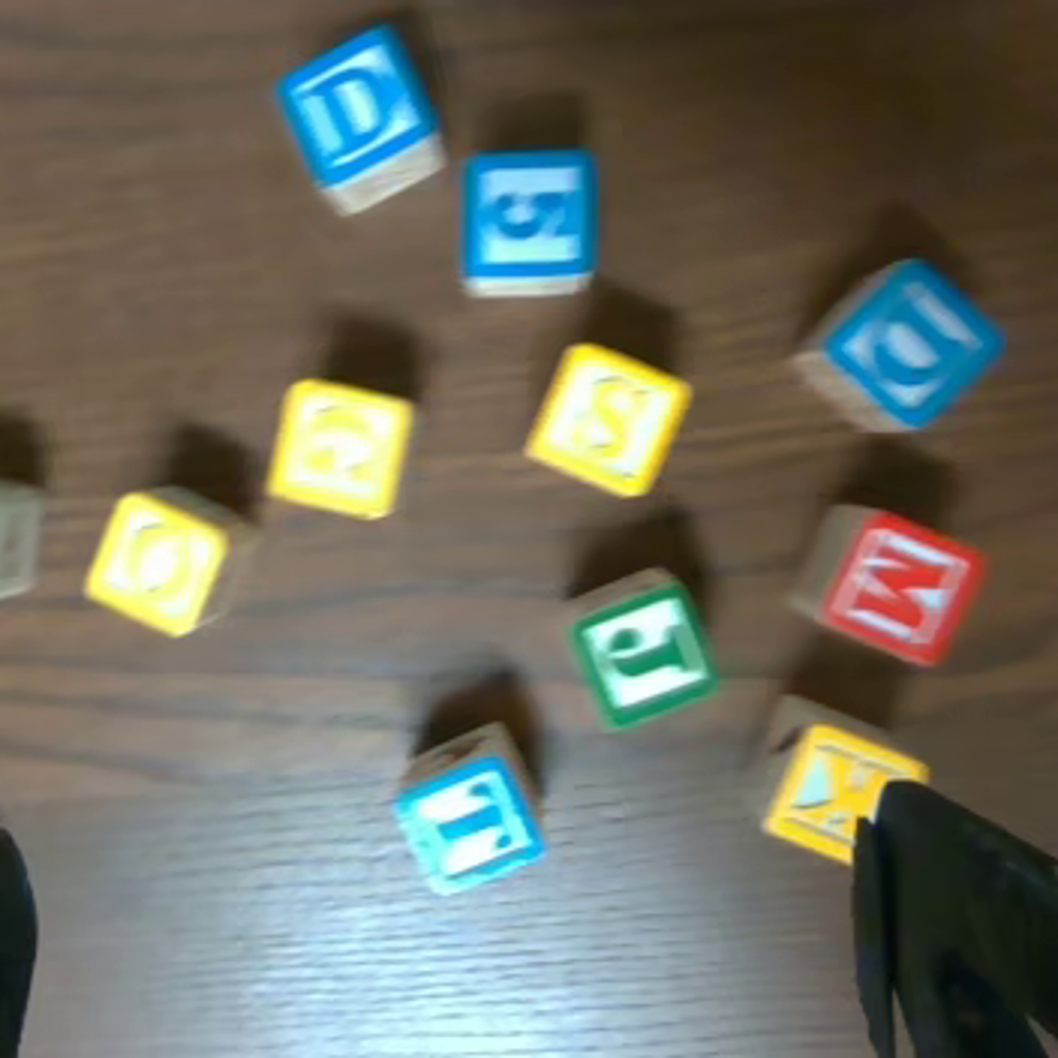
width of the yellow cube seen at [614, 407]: 1.3 inches.
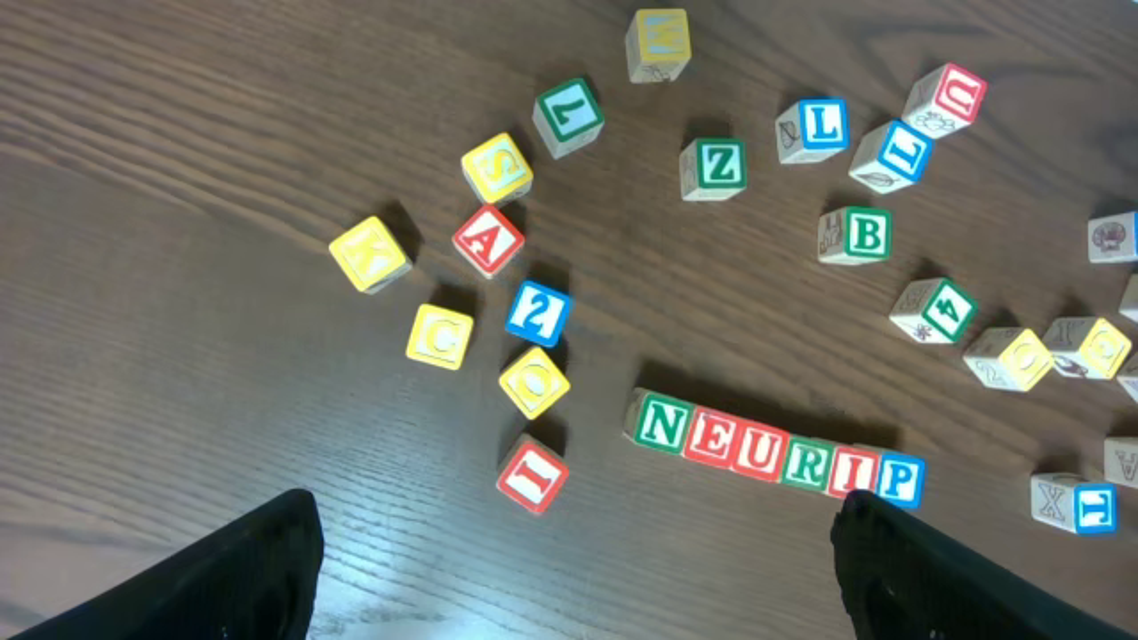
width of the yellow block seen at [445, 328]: 1.2 inches.
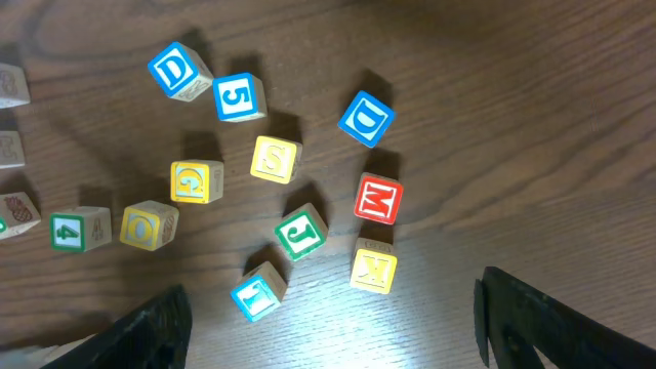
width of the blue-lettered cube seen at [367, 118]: 1.2 inches.
